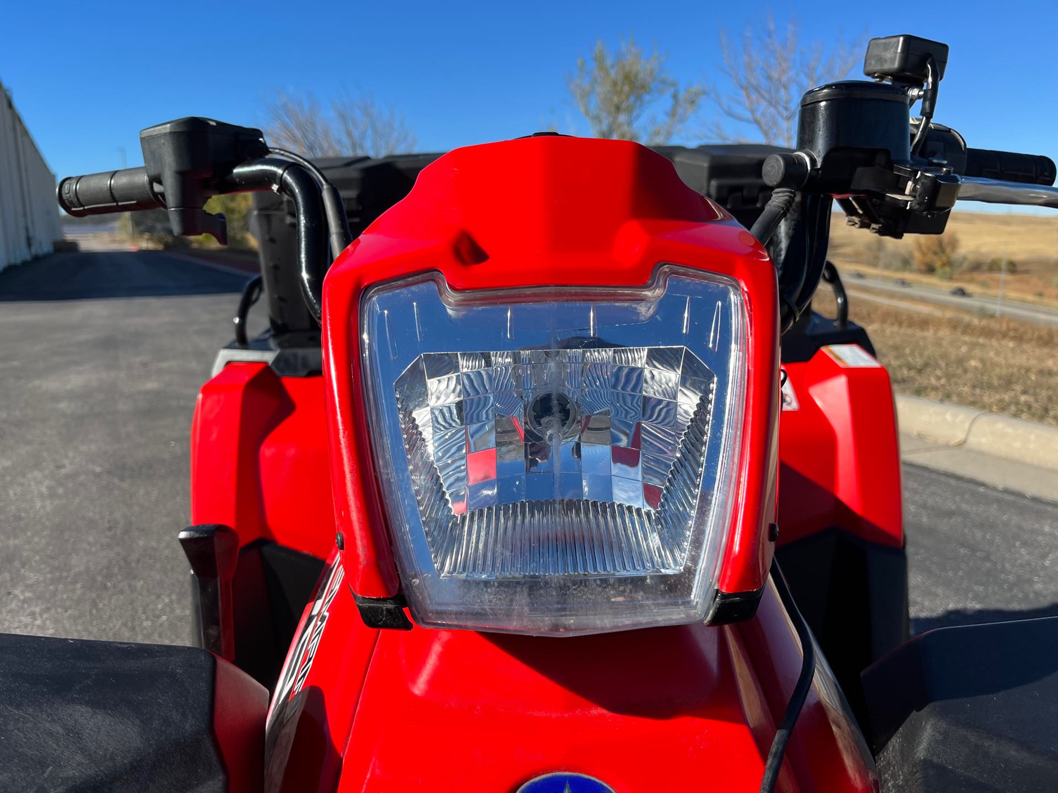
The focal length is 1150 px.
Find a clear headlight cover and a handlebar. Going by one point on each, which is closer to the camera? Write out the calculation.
Clear headlight cover: at (557, 446), depth ~ 65.7 cm
Handlebar: at (234, 181), depth ~ 87.8 cm
Compare the depths: 65.7 < 87.8
Closer: clear headlight cover
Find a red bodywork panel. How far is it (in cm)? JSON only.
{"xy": [548, 248], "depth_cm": 63.7}
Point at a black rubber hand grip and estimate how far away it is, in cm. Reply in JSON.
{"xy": [108, 193], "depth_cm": 91.7}
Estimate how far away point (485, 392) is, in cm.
65.3
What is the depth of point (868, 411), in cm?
111.4
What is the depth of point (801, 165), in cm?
80.6
